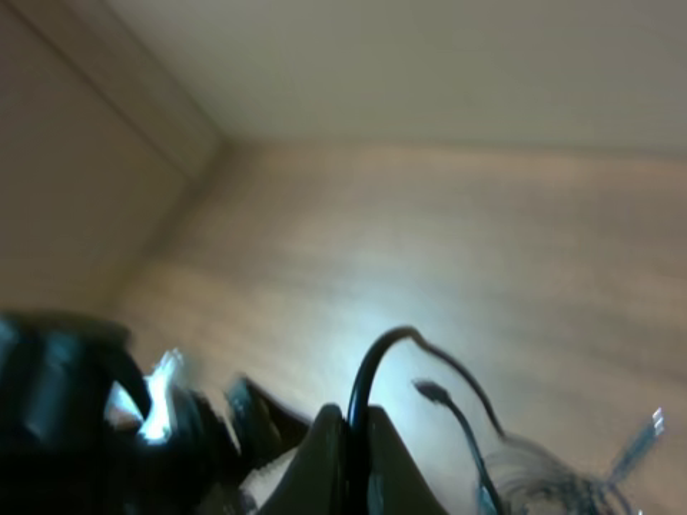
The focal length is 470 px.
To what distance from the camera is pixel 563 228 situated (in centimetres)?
47.6

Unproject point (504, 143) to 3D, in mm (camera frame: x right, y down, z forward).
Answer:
(200, -141, 570)

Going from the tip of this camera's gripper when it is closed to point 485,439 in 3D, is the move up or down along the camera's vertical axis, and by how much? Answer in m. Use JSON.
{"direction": "down", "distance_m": 0.127}

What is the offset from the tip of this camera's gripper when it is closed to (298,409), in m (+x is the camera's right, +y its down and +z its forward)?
(-0.052, 0.134, 0.419)

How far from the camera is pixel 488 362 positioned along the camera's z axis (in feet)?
1.446

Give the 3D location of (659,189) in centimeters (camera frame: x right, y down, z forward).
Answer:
(31.4, -6.8, 45.0)

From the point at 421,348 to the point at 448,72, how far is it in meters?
0.306

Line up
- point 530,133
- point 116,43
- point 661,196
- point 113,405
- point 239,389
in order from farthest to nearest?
point 116,43 → point 530,133 → point 661,196 → point 239,389 → point 113,405

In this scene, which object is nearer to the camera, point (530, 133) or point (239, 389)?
point (239, 389)

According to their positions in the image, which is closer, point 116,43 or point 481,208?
point 481,208

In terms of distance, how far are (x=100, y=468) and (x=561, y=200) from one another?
1.552 feet

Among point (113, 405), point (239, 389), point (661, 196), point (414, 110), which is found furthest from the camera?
point (414, 110)

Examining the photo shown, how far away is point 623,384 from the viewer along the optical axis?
378mm

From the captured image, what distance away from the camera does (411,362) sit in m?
0.479

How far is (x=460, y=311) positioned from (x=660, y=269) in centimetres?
18.6

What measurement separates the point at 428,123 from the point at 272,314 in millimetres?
323

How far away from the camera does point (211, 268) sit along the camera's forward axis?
0.720 m

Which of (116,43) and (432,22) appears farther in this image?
(116,43)

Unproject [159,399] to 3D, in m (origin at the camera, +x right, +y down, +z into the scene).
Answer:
(-0.129, 0.100, 0.328)

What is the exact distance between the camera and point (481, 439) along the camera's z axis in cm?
40.8

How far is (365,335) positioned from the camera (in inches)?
20.62

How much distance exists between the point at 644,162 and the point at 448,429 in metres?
0.340

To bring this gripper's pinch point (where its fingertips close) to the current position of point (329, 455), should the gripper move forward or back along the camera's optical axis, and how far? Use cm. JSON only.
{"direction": "back", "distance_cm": 2.5}

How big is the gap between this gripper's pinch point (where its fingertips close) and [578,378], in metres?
0.371

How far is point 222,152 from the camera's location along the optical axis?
89.3cm

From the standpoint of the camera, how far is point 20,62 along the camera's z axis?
66.8 cm

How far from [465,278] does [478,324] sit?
56 mm
